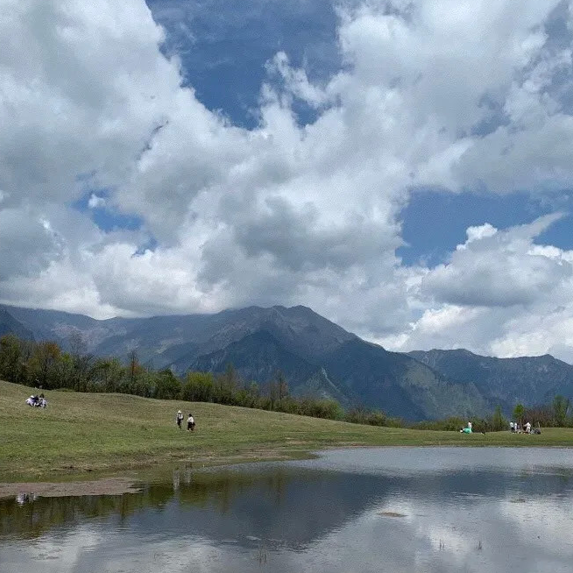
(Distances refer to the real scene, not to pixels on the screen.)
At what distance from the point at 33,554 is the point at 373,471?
27769 mm

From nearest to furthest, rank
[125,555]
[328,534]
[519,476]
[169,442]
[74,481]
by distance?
1. [125,555]
2. [328,534]
3. [74,481]
4. [519,476]
5. [169,442]

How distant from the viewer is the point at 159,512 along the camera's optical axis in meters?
24.9

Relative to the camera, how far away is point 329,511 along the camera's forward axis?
1043 inches

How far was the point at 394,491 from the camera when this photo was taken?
106 feet

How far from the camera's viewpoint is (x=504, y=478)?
39.3 meters

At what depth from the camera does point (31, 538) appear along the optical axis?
1984cm

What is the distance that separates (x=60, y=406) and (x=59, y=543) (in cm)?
6340

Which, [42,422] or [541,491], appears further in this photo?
[42,422]

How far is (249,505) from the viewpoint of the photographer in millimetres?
27126

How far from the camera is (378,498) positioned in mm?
30247

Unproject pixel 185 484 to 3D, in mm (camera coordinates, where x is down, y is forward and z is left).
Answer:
(11134, 32669, 5671)

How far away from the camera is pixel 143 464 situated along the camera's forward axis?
40.5 metres

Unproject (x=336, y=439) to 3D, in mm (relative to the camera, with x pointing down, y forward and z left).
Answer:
(19045, 72397, -6272)

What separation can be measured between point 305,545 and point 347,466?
2509cm

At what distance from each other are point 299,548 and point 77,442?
105 feet

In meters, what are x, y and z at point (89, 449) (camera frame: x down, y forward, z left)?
(12.09, 43.40, 14.62)

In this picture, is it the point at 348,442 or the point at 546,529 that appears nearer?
the point at 546,529

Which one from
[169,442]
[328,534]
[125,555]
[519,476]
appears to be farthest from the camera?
[169,442]

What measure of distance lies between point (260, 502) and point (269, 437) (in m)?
40.4

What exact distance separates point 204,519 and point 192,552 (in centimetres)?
514

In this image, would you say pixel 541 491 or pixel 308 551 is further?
pixel 541 491

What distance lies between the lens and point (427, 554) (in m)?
19.4
